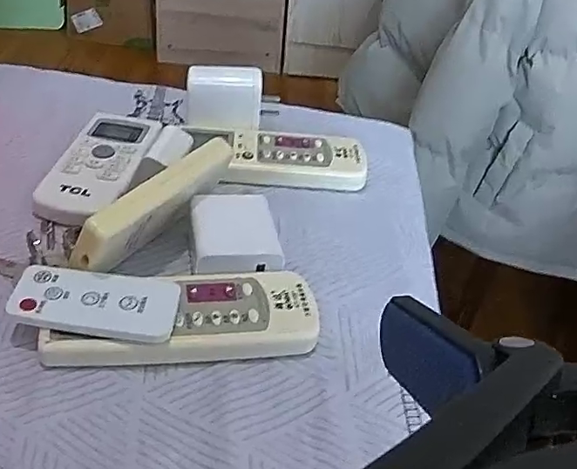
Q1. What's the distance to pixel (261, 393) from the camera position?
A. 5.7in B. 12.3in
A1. B

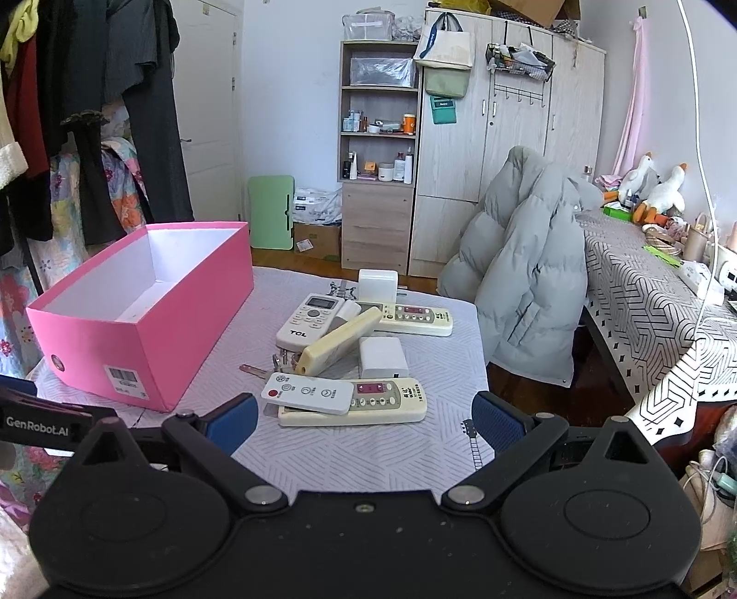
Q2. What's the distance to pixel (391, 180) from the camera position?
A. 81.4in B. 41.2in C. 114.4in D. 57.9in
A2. A

